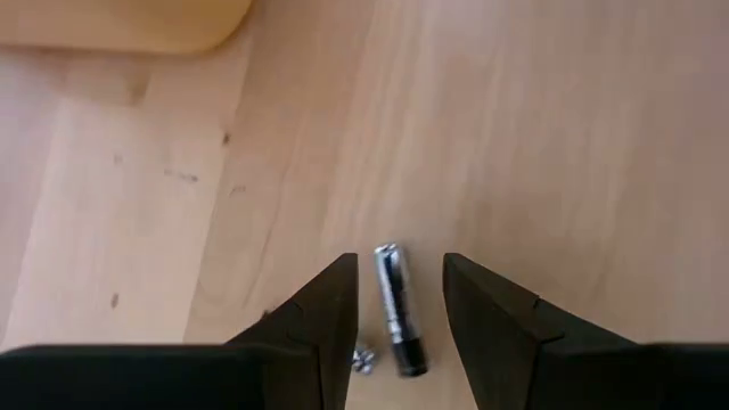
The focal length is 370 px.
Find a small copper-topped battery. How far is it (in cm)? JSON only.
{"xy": [393, 275], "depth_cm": 12.6}
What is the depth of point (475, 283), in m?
0.08
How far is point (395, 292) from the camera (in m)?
0.12
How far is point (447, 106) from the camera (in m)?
0.13
